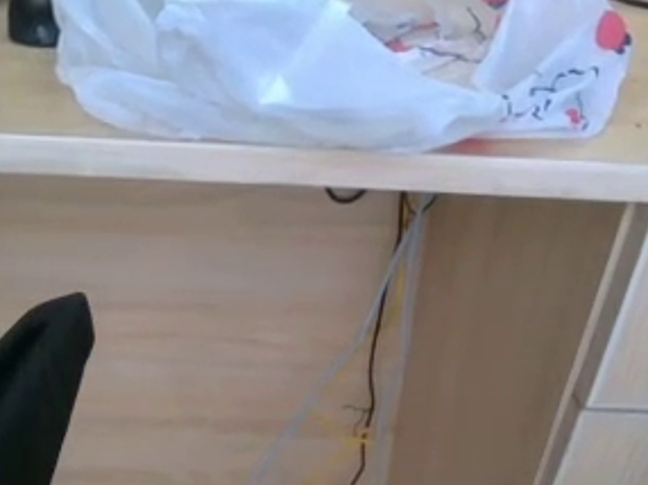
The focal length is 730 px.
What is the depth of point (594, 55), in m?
0.36
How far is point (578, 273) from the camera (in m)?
0.41
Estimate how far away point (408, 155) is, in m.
0.33
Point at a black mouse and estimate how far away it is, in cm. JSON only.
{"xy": [30, 5], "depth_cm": 42.6}
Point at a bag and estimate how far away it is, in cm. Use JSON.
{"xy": [218, 50], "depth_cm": 23.8}
